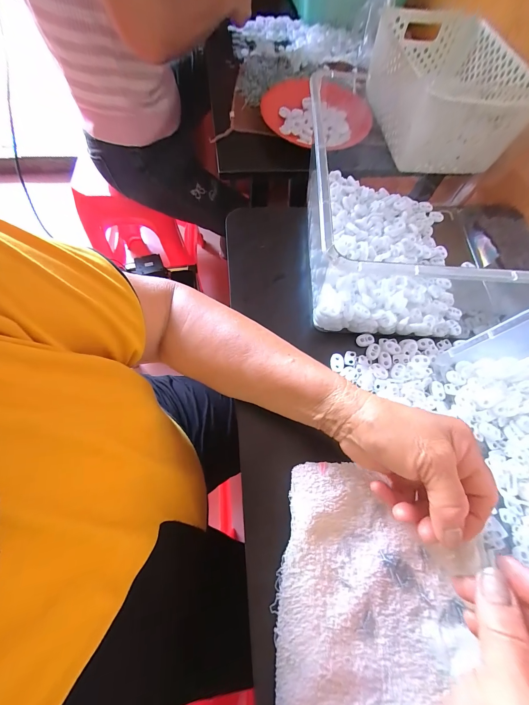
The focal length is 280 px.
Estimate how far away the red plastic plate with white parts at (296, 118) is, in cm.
52.7
